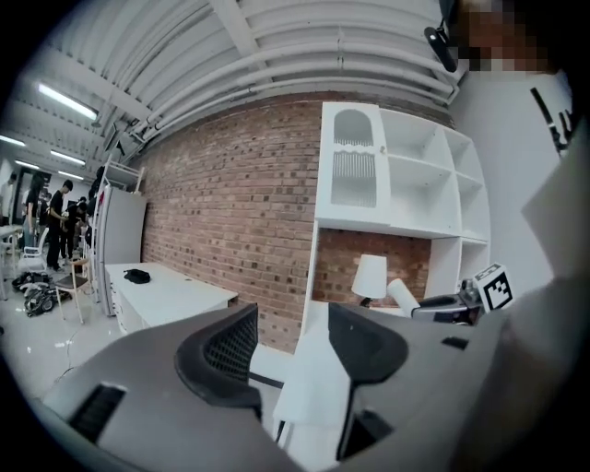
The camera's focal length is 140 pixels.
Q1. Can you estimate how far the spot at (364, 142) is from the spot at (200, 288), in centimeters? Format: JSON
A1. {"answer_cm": 137.5}

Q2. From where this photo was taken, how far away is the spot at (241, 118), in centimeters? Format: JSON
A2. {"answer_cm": 109.3}

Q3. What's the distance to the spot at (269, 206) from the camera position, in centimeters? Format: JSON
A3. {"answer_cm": 94.5}

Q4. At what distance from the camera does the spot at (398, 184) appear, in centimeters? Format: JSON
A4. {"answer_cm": 71.3}

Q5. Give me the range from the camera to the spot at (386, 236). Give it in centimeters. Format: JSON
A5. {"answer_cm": 77.1}

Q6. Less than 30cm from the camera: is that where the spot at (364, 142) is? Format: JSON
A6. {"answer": false}

